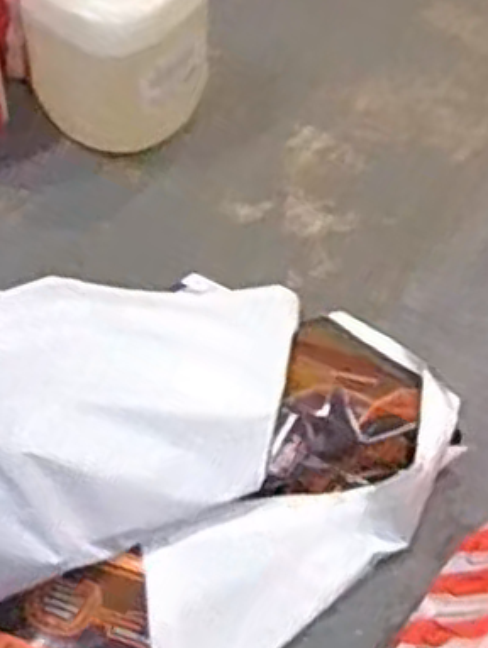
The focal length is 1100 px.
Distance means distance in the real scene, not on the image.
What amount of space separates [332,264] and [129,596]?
0.72m

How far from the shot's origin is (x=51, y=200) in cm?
208.9

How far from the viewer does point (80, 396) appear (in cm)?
172.9

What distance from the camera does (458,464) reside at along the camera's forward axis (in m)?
1.77

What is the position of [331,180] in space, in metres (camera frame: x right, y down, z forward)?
(0.159, -0.262, 2.130)

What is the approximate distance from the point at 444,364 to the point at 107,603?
2.208 feet

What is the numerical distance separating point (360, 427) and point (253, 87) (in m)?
0.79

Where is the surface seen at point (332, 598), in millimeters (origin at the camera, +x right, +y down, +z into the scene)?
(136, 416, 1657)

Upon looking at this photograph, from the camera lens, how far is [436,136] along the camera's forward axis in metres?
2.21

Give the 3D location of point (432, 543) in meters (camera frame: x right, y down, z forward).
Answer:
(0.303, 0.354, 1.772)

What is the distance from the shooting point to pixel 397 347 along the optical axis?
6.148ft

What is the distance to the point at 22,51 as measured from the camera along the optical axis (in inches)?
80.18

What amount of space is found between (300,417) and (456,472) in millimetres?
264

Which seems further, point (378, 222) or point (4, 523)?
point (378, 222)

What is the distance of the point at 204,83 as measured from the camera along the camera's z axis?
2135 millimetres

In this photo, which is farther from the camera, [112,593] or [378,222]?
[378,222]

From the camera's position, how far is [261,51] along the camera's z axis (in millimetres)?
2272

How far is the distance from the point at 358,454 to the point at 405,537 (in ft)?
0.49

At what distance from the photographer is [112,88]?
6.606ft

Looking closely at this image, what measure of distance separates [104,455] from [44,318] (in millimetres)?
269

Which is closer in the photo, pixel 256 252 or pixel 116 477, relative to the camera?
pixel 116 477
